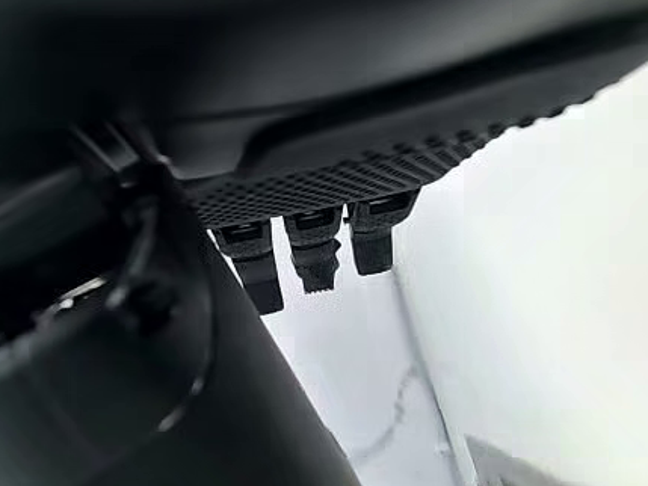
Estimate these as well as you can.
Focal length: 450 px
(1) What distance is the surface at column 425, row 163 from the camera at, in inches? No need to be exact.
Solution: The depth is 3 in.
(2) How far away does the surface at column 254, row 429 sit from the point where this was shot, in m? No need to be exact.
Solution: I'd estimate 0.07 m.
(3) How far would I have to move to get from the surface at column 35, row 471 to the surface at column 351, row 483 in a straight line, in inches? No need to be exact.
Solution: Around 2 in.
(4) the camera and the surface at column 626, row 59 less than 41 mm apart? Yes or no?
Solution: no
